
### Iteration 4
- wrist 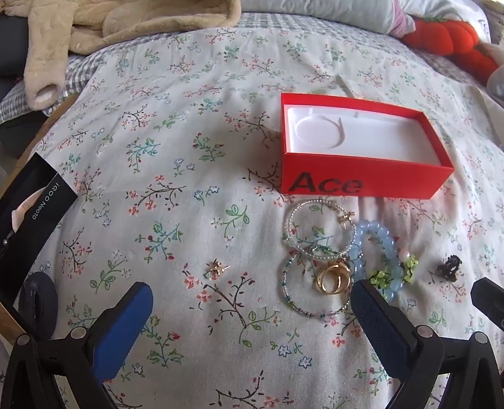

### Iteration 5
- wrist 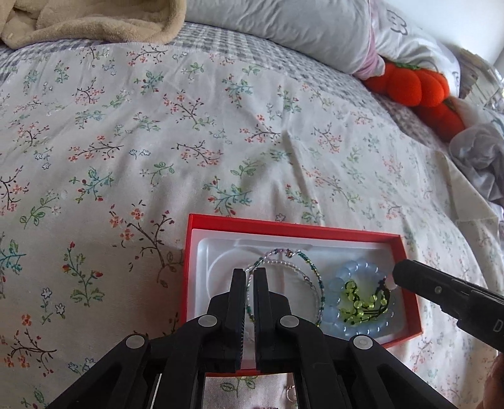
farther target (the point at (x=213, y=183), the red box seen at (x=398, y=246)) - The point at (x=213, y=183)
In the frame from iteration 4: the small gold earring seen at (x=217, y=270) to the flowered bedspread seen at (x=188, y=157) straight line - 5.1 inches

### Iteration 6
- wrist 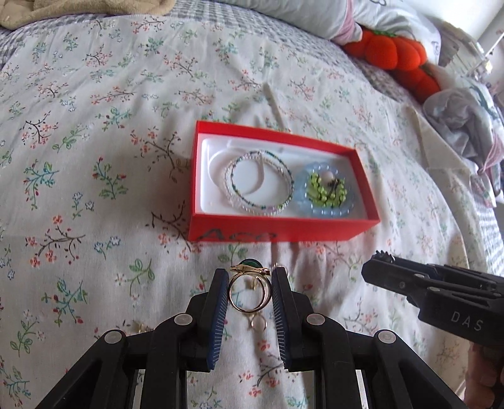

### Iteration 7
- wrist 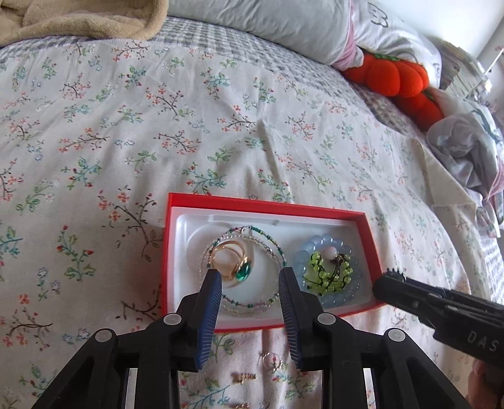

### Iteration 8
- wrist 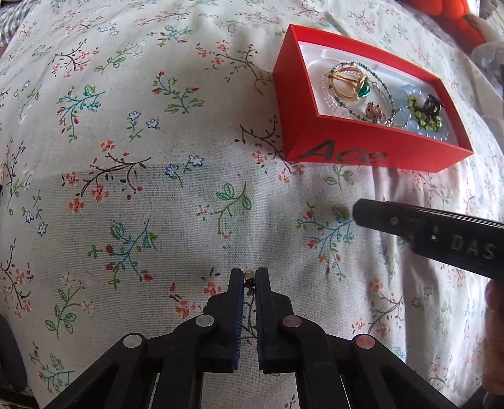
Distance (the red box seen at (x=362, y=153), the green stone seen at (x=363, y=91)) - 1.8 inches
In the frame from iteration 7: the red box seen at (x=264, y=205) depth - 6.9 inches
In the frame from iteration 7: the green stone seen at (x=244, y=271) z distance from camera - 6.5 inches
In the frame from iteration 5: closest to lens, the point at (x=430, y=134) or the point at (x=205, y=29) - The point at (x=205, y=29)
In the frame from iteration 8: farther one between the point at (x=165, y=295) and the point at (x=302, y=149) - The point at (x=302, y=149)
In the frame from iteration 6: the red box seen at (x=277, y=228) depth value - 7.4 inches
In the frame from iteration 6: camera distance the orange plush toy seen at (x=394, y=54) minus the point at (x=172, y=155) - 12.2 inches
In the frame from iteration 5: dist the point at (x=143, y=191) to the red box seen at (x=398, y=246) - 9.1 inches
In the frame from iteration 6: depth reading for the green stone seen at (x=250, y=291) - 7.6 inches
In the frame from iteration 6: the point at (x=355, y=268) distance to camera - 9.1 inches
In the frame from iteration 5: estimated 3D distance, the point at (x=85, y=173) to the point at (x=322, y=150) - 12.3 inches
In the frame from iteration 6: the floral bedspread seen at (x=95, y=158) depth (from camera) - 7.4 inches
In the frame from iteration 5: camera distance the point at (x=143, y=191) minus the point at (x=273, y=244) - 1.2 inches
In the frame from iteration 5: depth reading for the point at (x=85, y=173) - 6.8 inches
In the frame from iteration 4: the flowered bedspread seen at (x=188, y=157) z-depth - 9.5 inches
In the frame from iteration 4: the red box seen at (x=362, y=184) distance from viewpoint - 7.9 inches
